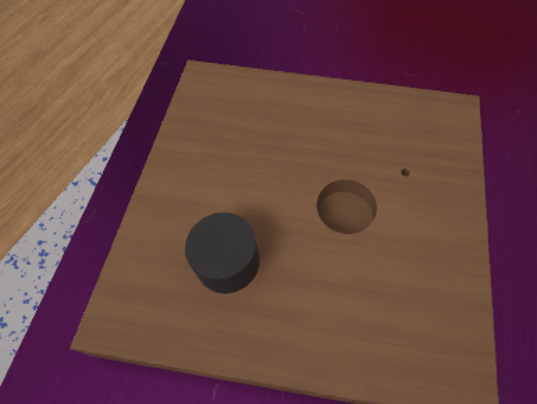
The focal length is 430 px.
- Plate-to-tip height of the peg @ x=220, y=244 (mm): 25 millimetres
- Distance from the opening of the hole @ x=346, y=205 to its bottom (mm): 16 millimetres
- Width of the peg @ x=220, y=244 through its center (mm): 34 millimetres
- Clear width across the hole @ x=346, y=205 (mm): 34 millimetres
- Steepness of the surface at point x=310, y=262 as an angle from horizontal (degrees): 0 deg
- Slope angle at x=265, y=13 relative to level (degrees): 0 deg
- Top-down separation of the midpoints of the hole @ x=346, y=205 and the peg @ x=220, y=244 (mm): 73 millimetres
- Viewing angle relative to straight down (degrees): 27 deg
